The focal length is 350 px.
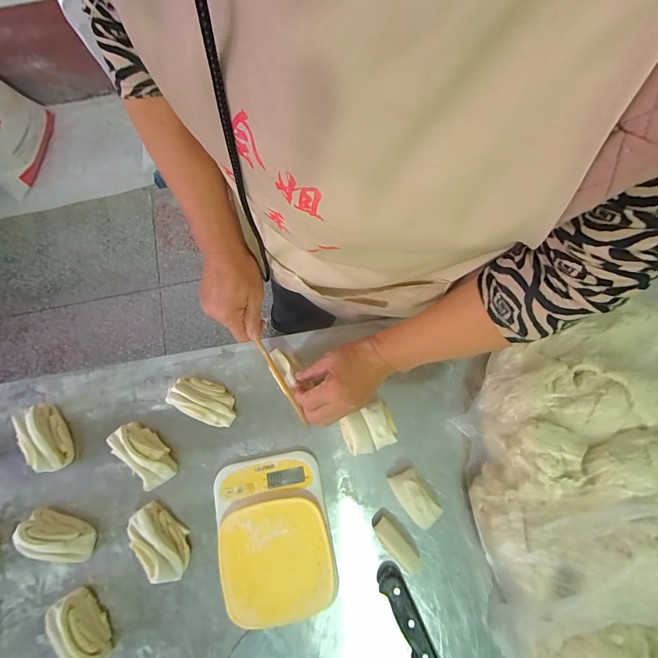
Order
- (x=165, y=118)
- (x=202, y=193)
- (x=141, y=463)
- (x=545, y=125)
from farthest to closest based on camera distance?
(x=141, y=463) > (x=202, y=193) > (x=165, y=118) > (x=545, y=125)

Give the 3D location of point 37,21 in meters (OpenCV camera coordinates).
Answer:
(-1.005, -1.061, 1.218)

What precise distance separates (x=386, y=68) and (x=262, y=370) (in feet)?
1.542

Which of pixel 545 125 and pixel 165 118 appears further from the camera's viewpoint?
pixel 165 118

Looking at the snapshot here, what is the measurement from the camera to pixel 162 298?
1408 mm

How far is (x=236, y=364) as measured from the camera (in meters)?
0.553

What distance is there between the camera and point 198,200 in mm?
395

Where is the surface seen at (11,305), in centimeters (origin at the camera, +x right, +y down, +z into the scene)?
(-126.0, -9.4, 140.2)

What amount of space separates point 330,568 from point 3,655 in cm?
44.4

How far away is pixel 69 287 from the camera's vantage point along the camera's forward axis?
4.667 ft

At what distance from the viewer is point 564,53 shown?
0.394 ft

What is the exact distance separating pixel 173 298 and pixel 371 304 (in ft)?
3.853

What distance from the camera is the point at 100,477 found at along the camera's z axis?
20.26 inches

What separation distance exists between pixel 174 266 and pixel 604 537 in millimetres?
1488

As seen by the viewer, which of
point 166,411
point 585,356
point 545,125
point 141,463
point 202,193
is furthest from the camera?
point 166,411

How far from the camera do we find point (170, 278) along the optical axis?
4.690 ft

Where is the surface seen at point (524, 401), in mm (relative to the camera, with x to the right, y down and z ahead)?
(240, 89, 435)

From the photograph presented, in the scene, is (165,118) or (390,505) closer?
(165,118)

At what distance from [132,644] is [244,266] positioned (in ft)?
1.693

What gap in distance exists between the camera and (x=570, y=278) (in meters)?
0.277

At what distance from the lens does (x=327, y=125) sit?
5.97 inches

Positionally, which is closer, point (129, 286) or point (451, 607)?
point (451, 607)
